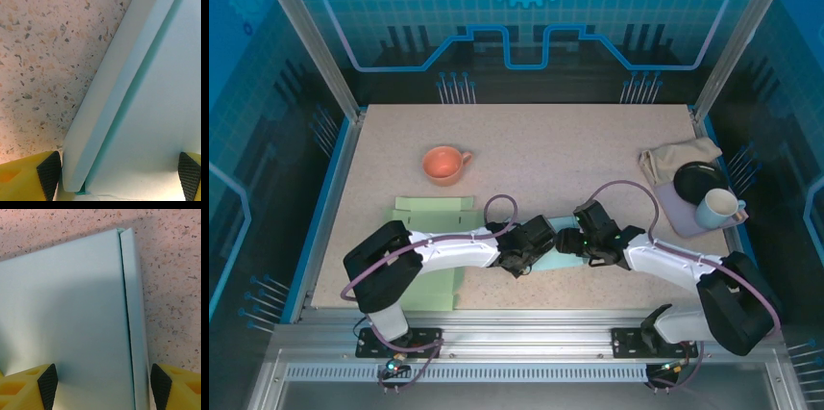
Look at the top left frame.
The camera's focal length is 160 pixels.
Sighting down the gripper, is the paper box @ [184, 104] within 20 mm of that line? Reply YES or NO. NO
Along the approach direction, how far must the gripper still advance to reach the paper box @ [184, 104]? 0.006 m
